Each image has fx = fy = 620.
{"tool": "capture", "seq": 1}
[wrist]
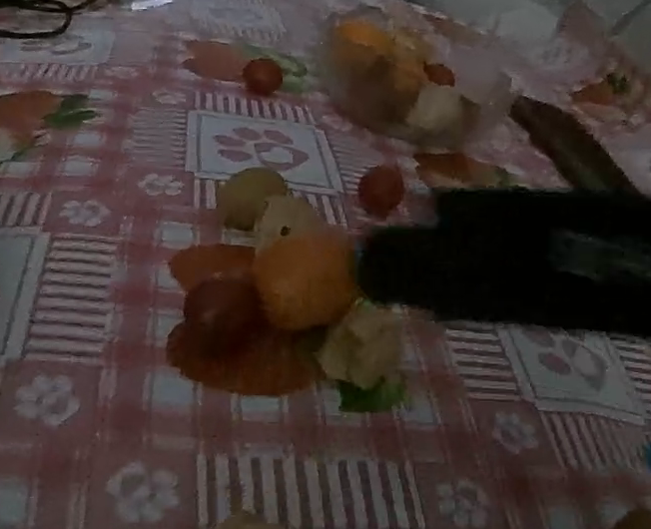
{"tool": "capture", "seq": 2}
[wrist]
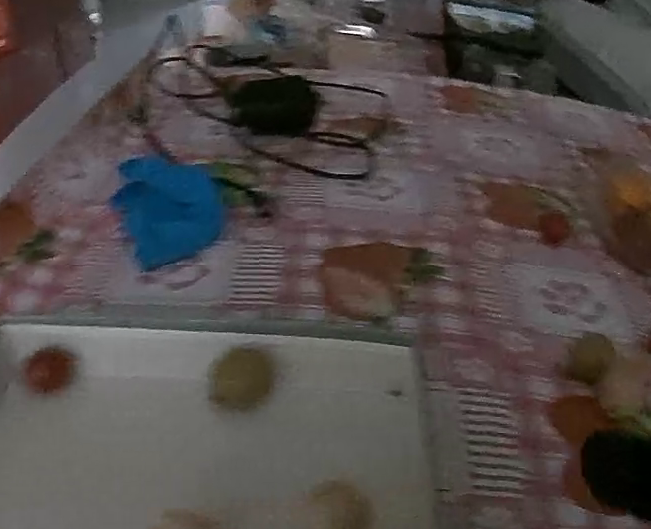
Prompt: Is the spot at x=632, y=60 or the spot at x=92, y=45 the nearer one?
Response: The spot at x=632, y=60

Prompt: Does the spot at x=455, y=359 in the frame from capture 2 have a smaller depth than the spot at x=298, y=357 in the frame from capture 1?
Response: No

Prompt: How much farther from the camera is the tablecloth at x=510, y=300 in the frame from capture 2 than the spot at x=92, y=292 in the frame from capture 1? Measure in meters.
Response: 0.17 m

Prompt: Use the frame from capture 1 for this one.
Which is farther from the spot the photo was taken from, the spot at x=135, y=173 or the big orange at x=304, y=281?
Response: The spot at x=135, y=173

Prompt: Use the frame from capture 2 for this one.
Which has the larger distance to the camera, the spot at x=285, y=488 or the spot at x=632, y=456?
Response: The spot at x=285, y=488

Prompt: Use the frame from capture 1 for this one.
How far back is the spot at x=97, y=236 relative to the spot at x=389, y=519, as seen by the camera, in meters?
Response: 0.06 m

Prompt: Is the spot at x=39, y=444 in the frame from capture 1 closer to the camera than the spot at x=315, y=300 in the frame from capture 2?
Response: Yes

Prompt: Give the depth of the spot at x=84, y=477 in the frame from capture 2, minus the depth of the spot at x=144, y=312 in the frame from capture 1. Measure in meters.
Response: 0.04 m

